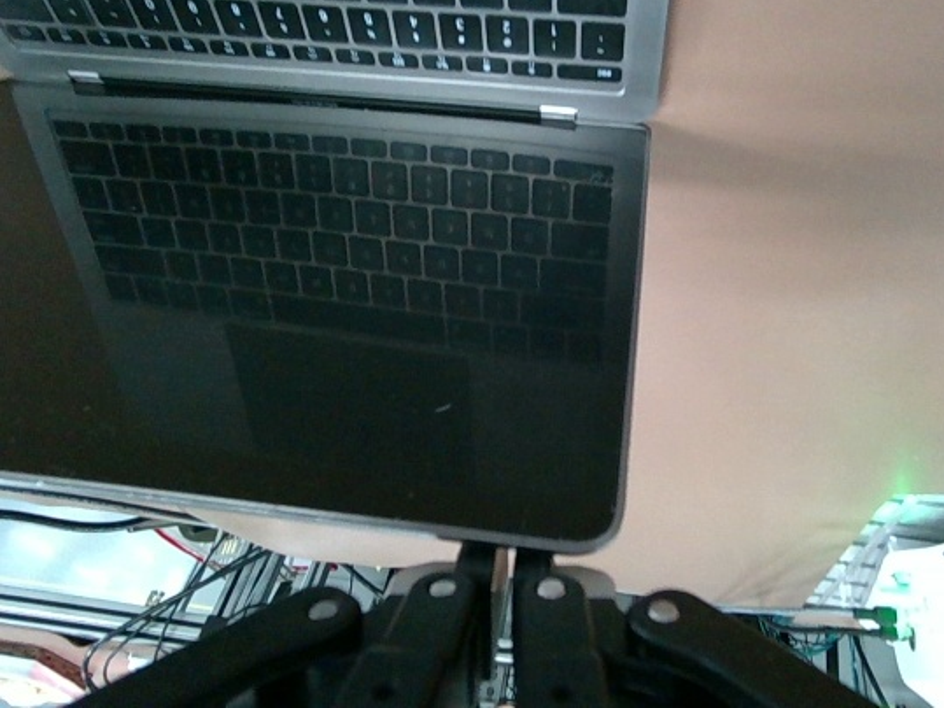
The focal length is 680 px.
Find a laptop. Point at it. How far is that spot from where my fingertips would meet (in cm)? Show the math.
Where the fingertips would meet: at (520, 537), depth ≈ 16.4 cm
Laptop: at (333, 104), depth ≈ 30.3 cm
Forward = object depth - fingertip depth = 30.3 - 16.4 = 13.9 cm
Right of the fingertips ≈ -9.3 cm
Down from the fingertips ≈ -14.3 cm
Distance = sqrt(forward^2 + right^2 + down^2) = sqrt(13.9^2 + (-9.3)^2 + (-14.3)^2) = 22.0 cm
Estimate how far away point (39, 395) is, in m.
0.195
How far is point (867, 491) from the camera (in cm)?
49.5
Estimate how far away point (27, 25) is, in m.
0.296
